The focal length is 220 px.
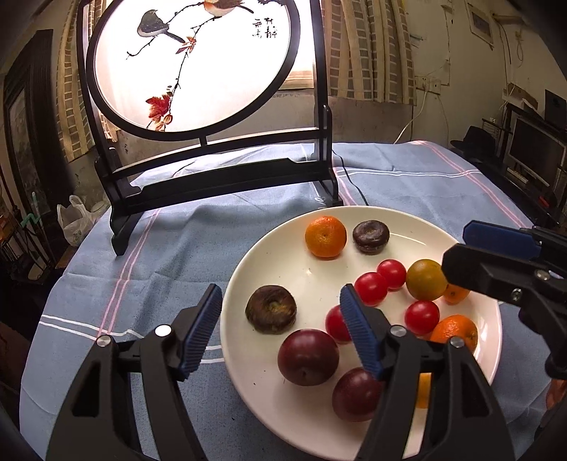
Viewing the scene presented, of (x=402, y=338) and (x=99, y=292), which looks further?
(x=99, y=292)

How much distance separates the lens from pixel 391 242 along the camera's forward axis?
0.231 metres

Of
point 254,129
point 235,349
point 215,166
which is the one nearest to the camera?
point 235,349

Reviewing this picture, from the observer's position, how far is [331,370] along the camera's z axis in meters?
0.118

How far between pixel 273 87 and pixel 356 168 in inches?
9.43

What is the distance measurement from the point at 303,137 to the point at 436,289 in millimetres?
249

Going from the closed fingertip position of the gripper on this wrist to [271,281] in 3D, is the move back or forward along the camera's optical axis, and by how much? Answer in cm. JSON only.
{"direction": "forward", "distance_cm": 7.3}

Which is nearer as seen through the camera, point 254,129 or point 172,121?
point 172,121

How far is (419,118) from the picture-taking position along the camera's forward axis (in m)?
0.837

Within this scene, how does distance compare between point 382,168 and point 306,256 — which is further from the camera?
point 382,168

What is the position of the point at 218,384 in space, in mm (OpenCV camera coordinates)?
(-50, 120, 138)

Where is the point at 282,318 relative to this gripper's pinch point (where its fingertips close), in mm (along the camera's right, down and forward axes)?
(2, 31, 29)

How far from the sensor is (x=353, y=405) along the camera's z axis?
0.092 meters

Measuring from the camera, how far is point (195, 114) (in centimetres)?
24.4

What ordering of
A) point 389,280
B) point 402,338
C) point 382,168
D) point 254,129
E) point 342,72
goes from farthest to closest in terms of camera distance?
point 254,129 → point 342,72 → point 382,168 → point 389,280 → point 402,338

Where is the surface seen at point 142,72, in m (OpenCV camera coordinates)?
(-0.180, -0.210, 0.183)

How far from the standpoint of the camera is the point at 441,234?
20.1 cm

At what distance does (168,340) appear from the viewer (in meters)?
0.069

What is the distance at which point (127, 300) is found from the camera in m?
0.202

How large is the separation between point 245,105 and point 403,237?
0.857ft

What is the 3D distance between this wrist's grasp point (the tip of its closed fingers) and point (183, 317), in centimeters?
6.2

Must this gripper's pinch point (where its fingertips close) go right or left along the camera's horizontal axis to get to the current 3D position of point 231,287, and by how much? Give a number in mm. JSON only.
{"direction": "left", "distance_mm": 40}

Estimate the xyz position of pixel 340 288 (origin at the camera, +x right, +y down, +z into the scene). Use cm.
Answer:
(5.7, 5.3, 19.9)

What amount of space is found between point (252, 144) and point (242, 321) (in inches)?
8.92

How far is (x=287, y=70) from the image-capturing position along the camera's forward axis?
23.2cm

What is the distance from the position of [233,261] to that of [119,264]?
0.179 m

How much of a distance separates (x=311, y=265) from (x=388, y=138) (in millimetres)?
1025
